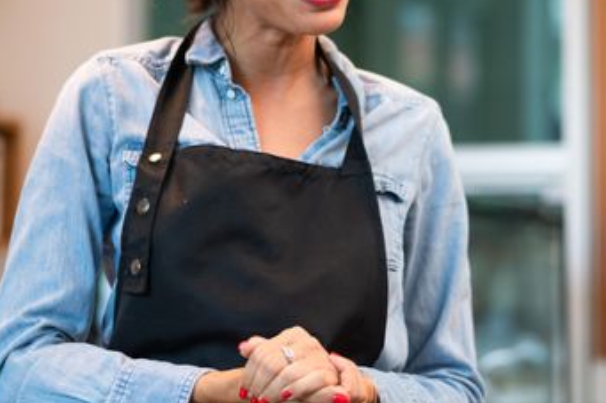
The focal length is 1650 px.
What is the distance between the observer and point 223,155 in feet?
4.53

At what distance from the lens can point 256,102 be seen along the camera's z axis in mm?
1454

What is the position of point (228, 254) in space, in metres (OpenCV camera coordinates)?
(-0.06, 0.04, 1.34)

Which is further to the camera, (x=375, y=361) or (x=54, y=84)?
(x=54, y=84)

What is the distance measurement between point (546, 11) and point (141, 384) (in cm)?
271

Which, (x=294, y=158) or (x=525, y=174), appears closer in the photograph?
(x=294, y=158)

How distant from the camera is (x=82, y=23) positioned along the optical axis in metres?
4.16

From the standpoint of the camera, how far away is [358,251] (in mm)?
1383

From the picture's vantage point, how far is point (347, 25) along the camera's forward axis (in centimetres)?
402

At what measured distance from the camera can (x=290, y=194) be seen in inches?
54.2

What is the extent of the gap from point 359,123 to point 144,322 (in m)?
0.26

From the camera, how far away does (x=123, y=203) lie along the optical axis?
1.37 metres

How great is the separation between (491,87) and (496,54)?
0.27 ft

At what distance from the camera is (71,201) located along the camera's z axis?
1.36m

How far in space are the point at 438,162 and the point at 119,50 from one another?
30 centimetres

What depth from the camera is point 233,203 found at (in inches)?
53.4

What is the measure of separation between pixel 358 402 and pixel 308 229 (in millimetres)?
162

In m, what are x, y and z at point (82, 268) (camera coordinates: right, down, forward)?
(-0.18, 0.06, 1.36)

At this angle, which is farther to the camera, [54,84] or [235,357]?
[54,84]

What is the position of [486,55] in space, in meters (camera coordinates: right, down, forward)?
(0.43, -0.35, 3.91)

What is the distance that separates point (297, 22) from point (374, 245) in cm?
20
